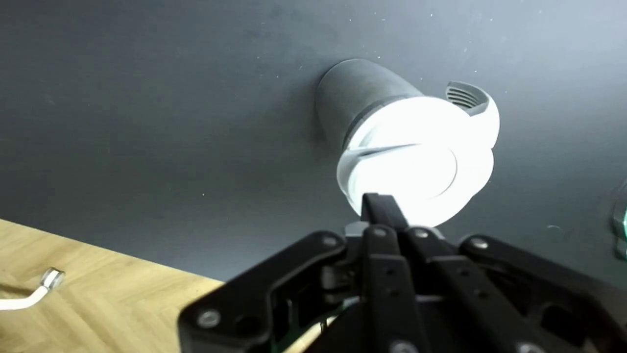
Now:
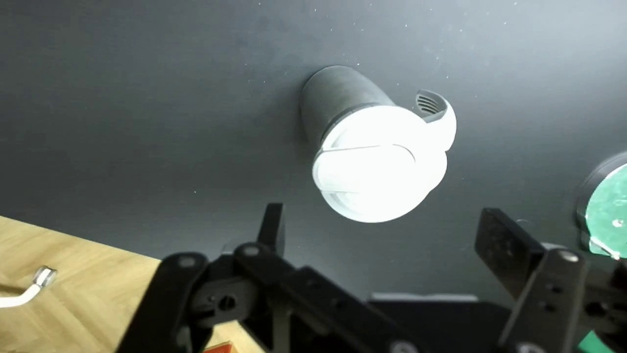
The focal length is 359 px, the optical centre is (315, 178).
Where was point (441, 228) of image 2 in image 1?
[464, 234]
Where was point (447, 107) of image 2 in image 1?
[489, 99]
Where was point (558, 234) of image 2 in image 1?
[591, 241]
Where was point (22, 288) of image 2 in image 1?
[30, 290]
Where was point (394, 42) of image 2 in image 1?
[418, 33]
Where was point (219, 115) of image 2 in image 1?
[229, 113]
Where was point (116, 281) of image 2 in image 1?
[124, 283]
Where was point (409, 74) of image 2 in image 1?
[433, 68]
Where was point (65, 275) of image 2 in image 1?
[73, 277]
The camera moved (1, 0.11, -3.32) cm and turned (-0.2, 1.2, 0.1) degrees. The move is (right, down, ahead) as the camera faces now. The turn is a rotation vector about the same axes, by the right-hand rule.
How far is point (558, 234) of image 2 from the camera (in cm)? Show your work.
Same point in image 1: (591, 241)
Lens distortion: small
Without the rotation = (591, 241) rotated by (0.2, -1.2, -0.1) degrees = (579, 238)
Disparity in x = 579 - 558 = 21 px
Pixels from centre = 579 - 315 = 264 px
Depth = (focal length × move right - pixels from centre × move ahead) / disparity = (359 × 1 - 264 × (-3.32)) / 21 = (359 - (-876.48)) / 21 = 1235.48 / 21 = 58.8 cm
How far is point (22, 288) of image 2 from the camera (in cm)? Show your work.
Same point in image 1: (30, 290)
Lens distortion: small
Without the rotation = (30, 290) rotated by (0.2, -1.2, -0.1) degrees = (18, 291)
Disparity in x = 18 - 22 = -4 px, too small to triangulate
Depth ≈ 142.8 cm
